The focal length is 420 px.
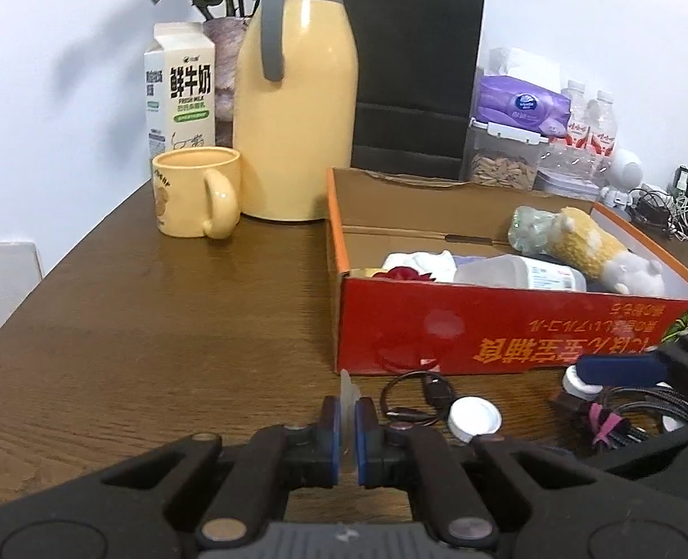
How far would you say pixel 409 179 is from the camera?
1.384 ft

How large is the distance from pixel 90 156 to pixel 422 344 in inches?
27.71

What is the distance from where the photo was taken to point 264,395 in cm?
23.5

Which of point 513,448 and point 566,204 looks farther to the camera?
point 566,204

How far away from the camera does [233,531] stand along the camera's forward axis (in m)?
0.056

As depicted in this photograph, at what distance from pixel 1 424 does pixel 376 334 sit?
9.45 inches

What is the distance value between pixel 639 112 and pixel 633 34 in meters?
0.162

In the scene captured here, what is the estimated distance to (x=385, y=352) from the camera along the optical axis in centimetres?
24.4

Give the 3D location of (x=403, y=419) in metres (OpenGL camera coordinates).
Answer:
(0.033, -0.077, -0.223)

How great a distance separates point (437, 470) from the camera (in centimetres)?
7.7

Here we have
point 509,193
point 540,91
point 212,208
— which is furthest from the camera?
point 540,91

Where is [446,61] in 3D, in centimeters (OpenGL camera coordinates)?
(13.8, 29.7, -50.5)

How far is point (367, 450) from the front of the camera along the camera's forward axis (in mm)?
96

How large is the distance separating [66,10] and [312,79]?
1.811 feet

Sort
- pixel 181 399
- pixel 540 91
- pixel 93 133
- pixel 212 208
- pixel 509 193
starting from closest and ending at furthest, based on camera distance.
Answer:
pixel 181 399
pixel 212 208
pixel 509 193
pixel 540 91
pixel 93 133

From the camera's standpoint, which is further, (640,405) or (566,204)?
(566,204)

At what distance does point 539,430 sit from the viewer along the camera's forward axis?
22.1cm

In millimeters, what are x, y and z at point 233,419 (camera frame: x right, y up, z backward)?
(-61, -76, -216)

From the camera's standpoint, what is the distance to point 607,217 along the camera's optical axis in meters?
0.417

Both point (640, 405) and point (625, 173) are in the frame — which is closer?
point (640, 405)

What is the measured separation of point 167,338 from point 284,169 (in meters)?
0.230

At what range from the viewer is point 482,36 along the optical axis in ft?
1.900

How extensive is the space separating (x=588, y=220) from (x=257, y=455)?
37.8cm
